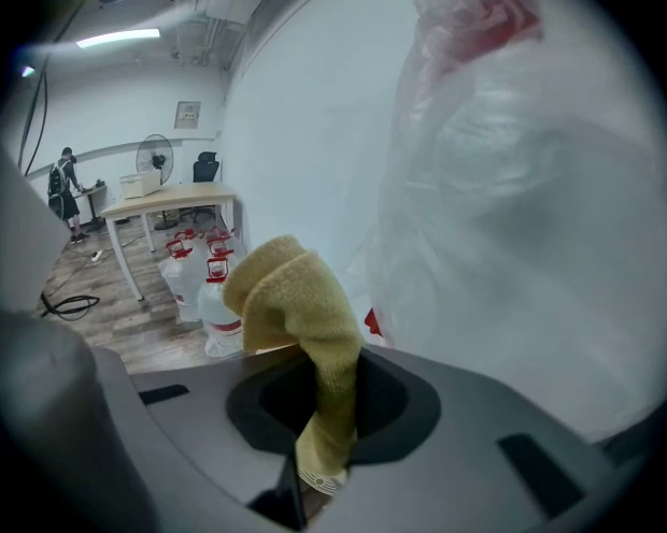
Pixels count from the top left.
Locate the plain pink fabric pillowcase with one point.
Not in the image
Estimate the distance between the camera and pixel 396,130. I need it in cm. No need to be exact. Say it as you would aloud.
Twenty-five centimetres
Locate the yellow cloth with one point.
297,305
Distance of pixel 398,220 from the lens, in cm? No need to be exact. Say it as you would aloud.
Twenty-nine centimetres
